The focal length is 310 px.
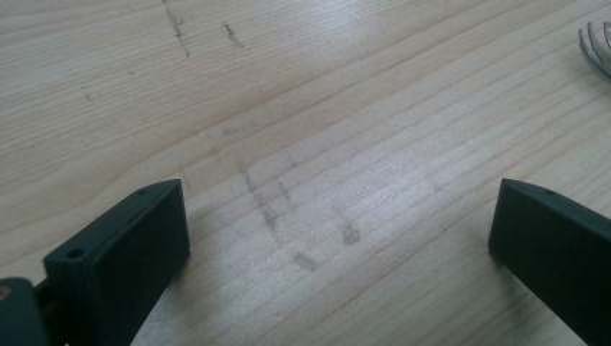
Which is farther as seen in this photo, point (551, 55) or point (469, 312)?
point (551, 55)

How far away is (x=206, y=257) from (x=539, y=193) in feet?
0.314

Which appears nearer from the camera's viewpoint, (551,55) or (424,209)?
(424,209)

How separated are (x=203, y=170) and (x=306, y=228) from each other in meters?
0.043

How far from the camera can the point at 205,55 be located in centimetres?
13.7

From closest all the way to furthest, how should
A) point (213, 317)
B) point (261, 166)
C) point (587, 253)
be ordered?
point (587, 253) < point (213, 317) < point (261, 166)

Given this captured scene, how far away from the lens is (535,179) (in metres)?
0.115

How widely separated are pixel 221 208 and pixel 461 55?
12.2 centimetres

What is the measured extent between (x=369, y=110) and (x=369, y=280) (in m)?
0.065

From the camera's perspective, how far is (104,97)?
128 mm

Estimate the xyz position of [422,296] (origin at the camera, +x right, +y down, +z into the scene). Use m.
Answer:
(0.037, 0.039, 0.098)

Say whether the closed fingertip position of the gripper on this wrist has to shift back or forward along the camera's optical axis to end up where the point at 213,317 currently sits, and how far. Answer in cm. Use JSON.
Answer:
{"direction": "back", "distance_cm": 1.8}

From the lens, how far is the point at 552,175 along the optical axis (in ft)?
0.377

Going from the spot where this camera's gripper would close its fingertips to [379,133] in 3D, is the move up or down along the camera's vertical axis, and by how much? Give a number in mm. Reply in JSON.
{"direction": "up", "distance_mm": 23}

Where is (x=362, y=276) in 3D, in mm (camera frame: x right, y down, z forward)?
(18, 33, 101)

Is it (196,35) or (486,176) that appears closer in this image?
(486,176)

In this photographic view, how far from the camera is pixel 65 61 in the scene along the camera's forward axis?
0.136 m

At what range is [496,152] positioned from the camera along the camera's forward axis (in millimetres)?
119

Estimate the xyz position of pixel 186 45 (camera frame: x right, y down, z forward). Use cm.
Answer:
(-5.4, -5.7, 14.0)

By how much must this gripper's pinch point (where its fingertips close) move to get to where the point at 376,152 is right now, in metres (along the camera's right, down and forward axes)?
(0.017, -0.015, 0.005)

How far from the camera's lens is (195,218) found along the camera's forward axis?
10.8 centimetres

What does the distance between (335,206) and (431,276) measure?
0.126 feet

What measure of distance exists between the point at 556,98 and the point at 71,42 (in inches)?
8.39

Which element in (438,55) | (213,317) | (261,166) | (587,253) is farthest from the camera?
(438,55)

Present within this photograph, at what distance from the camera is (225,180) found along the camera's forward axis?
0.373ft

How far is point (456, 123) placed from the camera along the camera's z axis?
0.124 m

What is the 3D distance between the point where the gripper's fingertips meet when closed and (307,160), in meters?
0.015
